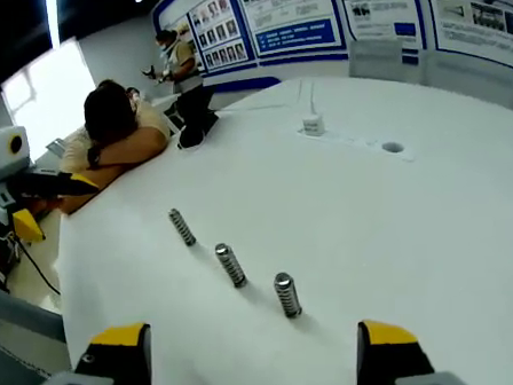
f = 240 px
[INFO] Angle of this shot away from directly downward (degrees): 57°
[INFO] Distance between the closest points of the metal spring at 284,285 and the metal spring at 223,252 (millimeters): 58 mm
